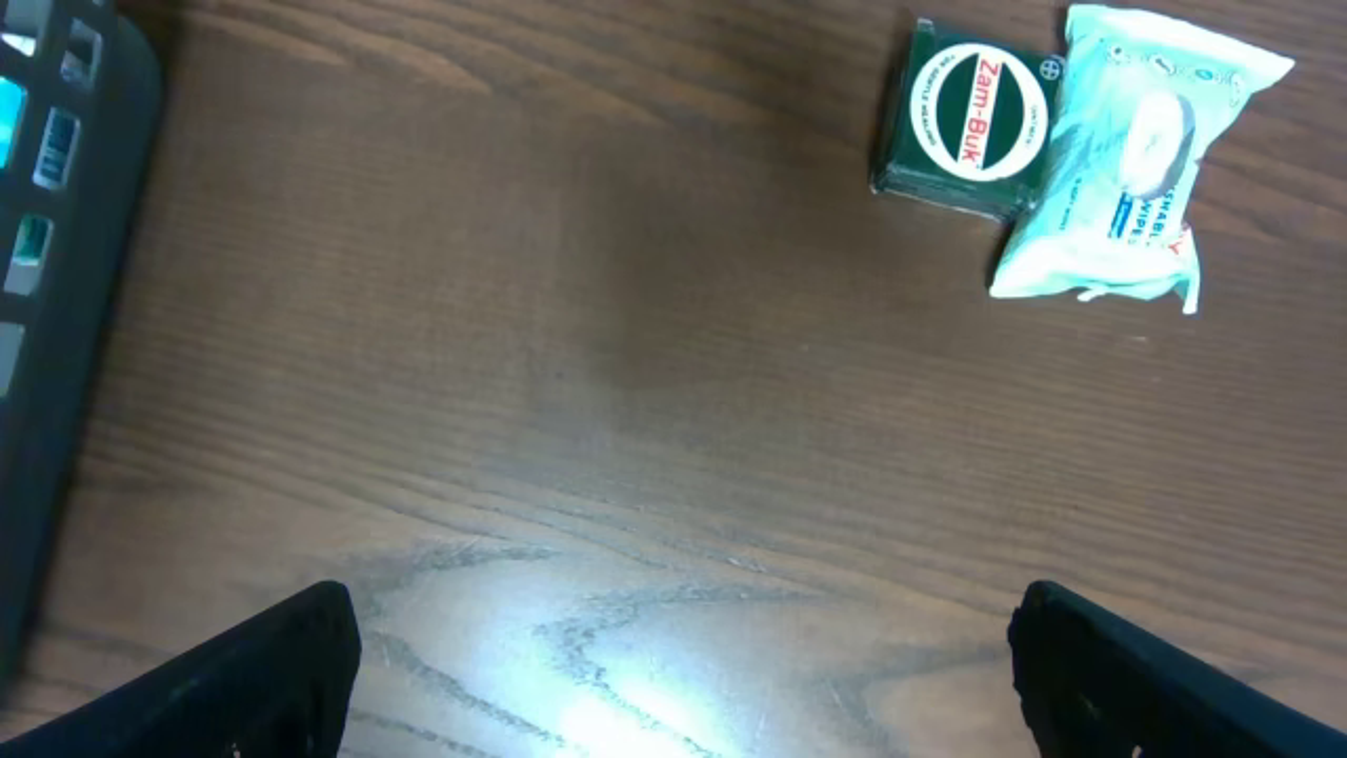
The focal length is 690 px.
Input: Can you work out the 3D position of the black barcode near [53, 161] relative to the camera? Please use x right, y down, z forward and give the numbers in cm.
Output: (-21.0, -7.3, 22.6)
